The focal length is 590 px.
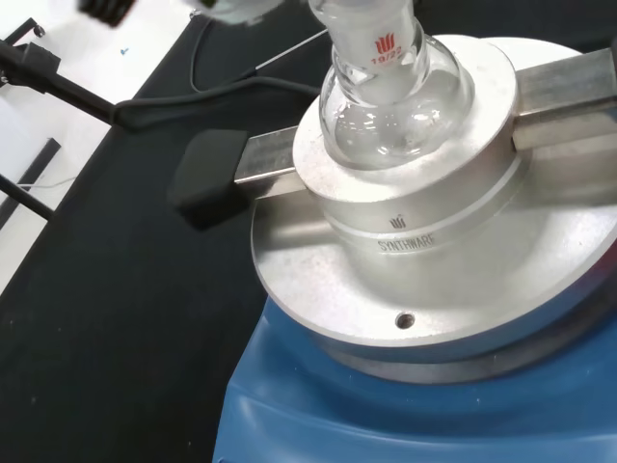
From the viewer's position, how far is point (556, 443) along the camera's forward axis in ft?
0.551

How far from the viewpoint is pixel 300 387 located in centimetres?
21.9

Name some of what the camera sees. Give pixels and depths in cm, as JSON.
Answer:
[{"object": "bulb", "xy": [394, 105], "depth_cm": 17.9}, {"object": "black grip", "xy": [208, 176], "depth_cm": 22.9}, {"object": "silver block", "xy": [433, 212], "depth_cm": 17.9}]

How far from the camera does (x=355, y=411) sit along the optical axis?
203mm

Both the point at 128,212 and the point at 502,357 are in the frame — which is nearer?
the point at 502,357

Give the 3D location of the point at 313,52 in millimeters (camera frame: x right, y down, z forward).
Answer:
(2, -148, 487)

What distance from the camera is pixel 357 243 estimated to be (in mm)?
202

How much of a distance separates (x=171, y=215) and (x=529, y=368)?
306 millimetres

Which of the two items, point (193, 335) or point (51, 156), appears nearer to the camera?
point (193, 335)

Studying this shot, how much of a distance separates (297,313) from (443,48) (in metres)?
0.099

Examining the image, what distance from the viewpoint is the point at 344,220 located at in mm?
195

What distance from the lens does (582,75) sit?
0.570 feet

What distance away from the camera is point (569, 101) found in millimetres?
171

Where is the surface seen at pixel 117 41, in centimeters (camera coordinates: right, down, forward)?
(-95.7, -94.1, 293.0)

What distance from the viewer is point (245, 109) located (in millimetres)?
480

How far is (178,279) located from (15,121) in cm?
262.3

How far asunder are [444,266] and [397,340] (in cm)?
2.8

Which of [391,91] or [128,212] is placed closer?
[391,91]
